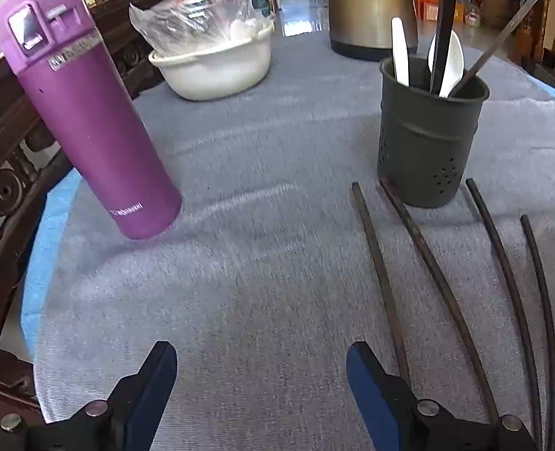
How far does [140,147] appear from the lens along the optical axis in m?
0.227

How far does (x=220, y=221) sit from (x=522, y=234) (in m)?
0.280

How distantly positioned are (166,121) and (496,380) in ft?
1.573

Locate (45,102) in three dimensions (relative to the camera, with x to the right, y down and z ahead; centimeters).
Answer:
(-15.1, -8.9, 15.3)

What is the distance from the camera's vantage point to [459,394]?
152mm

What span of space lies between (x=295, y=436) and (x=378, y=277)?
0.122 metres

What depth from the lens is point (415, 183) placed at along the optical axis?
0.235 m

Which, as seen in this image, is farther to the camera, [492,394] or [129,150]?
[129,150]

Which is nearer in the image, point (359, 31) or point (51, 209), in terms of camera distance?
point (51, 209)

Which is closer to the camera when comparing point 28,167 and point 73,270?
point 73,270

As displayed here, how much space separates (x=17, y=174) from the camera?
284 millimetres

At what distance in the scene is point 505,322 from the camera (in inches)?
6.93

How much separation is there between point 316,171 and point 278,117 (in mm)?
118

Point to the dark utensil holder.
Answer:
[429,141]

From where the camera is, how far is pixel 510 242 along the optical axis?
218 millimetres

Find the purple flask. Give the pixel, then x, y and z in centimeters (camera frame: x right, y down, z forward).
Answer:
(87, 106), at (-12.7, -8.6, 17.4)

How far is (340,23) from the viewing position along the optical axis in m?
0.484

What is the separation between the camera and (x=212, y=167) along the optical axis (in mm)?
324

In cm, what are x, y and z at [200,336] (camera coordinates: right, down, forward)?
(-5.4, 7.7, 20.3)
